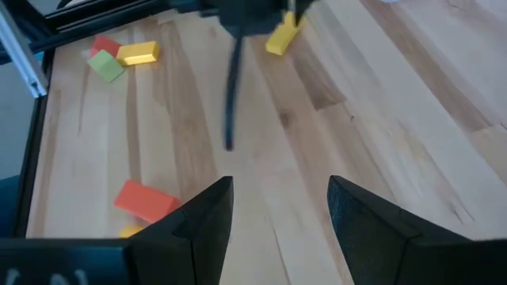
Rebuilding this photo as paper cutout layers, should the yellow block located at (136, 54) be placed behind the red block located at (141, 200)?
Answer:
yes
Does the yellow block located at (136, 54) fail to be nearer the lens than the red block located at (141, 200)?
Answer:
yes
